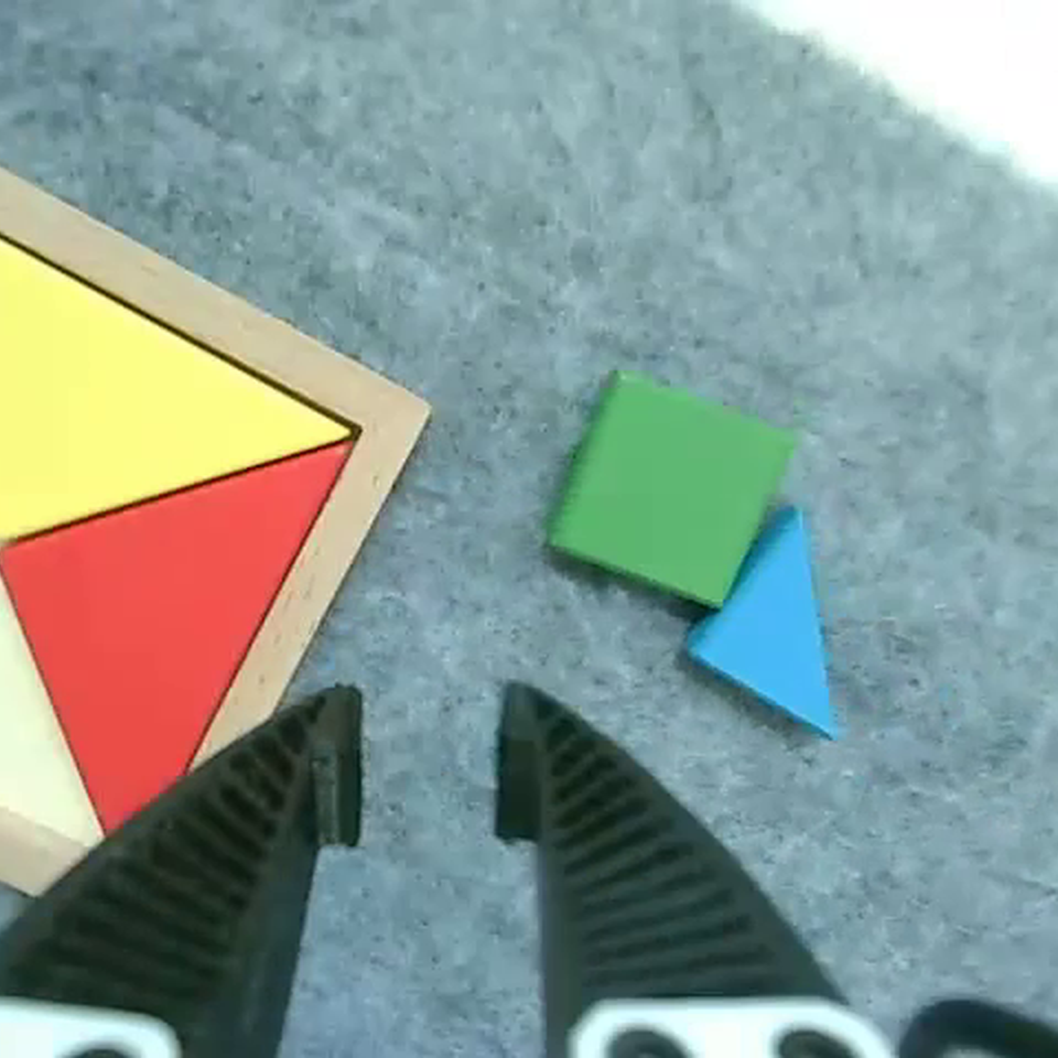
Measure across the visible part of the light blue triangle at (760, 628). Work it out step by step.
True span ≈ 2.4 cm
Opposite edges: (688, 639), (819, 620)
Span in pixels = √((819 − 688)² + (639 − 620)²) = 132 px
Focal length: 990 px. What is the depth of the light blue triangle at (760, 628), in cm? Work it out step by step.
Depth = focal length × true span ÷ span in pixels = 990 × 2.4 ÷ 132 = 18.0 cm
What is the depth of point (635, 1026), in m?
0.075
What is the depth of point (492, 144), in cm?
18.0
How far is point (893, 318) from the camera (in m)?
0.186
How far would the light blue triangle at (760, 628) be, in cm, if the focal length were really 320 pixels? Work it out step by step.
Depth = focal length × true span ÷ span in pixels = 320 × 2.4 ÷ 132 = 5.8 cm
